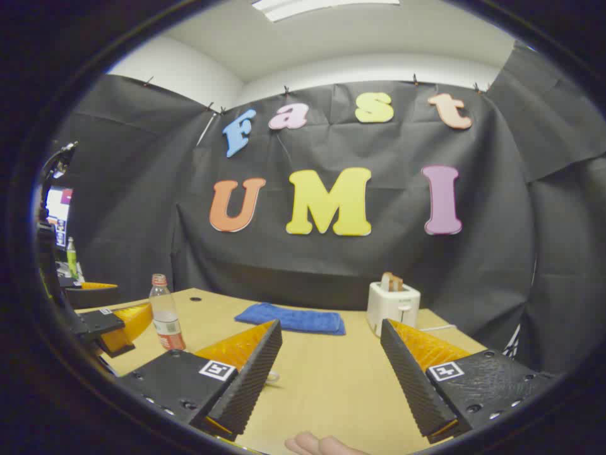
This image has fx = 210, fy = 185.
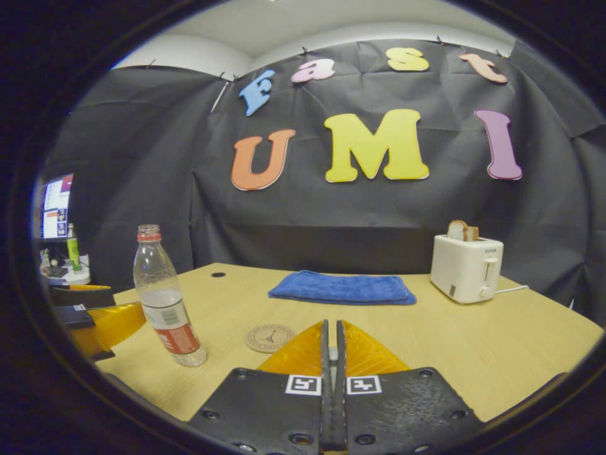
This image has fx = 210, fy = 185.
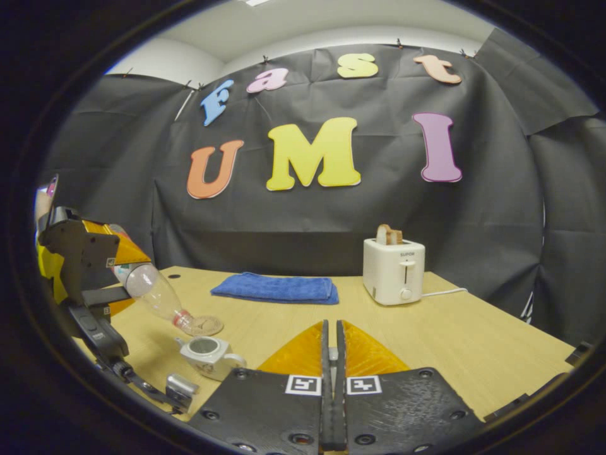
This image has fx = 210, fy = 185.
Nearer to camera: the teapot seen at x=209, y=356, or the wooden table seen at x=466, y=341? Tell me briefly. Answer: It's the teapot.
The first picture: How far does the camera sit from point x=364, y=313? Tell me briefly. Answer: Its depth is about 71.6cm.
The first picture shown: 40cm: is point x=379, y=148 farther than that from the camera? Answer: yes
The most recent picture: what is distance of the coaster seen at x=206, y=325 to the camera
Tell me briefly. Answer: It's roughly 33.5cm from the lens.
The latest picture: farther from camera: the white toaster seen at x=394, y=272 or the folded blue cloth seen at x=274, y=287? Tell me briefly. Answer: That's the folded blue cloth.
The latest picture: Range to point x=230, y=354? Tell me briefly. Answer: 19.0cm.
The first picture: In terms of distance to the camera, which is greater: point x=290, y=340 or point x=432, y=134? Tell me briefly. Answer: point x=432, y=134
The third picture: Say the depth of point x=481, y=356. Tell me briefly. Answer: Roughly 14.5cm.
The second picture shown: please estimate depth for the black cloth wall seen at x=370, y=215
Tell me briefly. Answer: It's roughly 63.3cm from the lens.
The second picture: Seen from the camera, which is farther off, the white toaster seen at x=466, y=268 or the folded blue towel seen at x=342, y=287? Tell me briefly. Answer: The folded blue towel is further.
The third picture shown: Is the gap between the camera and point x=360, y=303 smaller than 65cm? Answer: yes
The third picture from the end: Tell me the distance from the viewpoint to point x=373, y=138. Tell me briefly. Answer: Point x=373, y=138 sits about 82.4cm away.
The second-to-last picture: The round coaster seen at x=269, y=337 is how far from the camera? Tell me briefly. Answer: That's 28.6cm.
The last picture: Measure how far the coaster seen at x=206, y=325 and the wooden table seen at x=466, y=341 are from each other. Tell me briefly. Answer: Close to 48.4cm.
